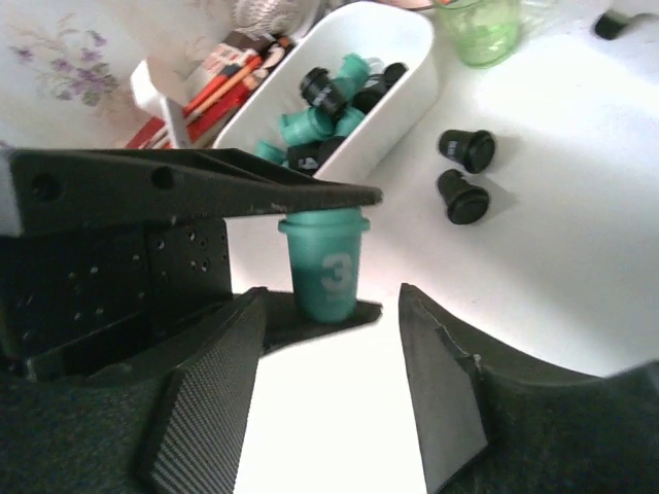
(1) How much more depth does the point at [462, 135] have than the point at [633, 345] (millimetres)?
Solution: 87 millimeters
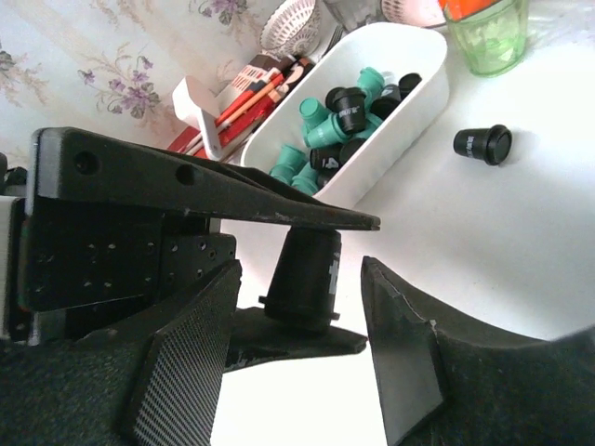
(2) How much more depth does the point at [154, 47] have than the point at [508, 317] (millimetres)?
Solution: 343 millimeters
